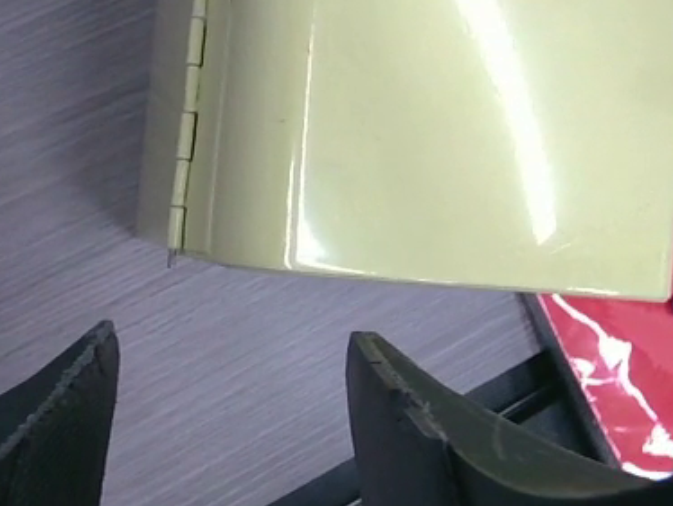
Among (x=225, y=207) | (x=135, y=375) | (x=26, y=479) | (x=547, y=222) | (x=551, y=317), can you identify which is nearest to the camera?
(x=26, y=479)

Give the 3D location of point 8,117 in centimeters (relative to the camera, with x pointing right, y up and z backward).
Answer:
(-15.7, 6.5, -32.1)

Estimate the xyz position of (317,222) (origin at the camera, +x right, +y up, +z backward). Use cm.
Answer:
(-0.5, 0.7, -16.7)

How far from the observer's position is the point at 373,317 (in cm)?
39.1

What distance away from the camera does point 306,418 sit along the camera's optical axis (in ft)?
1.25

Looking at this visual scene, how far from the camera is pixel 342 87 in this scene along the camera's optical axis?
0.17 m

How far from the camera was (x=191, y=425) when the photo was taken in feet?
1.18

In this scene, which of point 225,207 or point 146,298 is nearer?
point 225,207

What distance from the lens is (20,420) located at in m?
0.09

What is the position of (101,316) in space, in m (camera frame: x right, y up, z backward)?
(-0.117, -0.031, -0.341)

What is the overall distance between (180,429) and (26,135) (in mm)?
165

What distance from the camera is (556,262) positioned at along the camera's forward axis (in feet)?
0.65

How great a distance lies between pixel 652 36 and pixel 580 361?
242 mm

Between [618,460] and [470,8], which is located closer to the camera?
[470,8]

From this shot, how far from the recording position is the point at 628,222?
0.21 m

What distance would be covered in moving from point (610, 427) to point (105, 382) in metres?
0.35

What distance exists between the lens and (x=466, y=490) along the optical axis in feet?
0.26

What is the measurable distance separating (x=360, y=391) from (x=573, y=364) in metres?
0.31

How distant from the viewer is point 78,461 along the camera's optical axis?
10.8cm

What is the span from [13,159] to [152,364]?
122mm

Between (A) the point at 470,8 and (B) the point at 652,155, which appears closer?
(A) the point at 470,8

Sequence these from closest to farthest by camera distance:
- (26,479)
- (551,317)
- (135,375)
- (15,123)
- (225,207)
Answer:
(26,479), (225,207), (15,123), (135,375), (551,317)

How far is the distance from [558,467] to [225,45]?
0.425 ft
